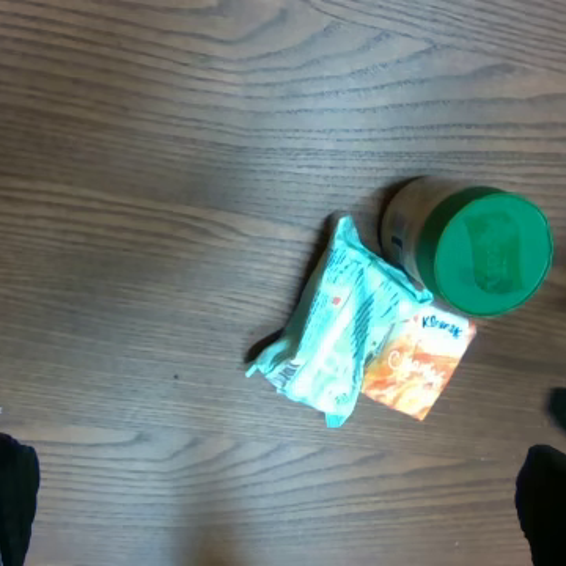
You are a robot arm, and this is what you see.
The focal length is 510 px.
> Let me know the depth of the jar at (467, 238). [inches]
10 inches
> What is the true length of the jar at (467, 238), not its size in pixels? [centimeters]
10 centimeters
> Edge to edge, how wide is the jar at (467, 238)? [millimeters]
61 millimeters
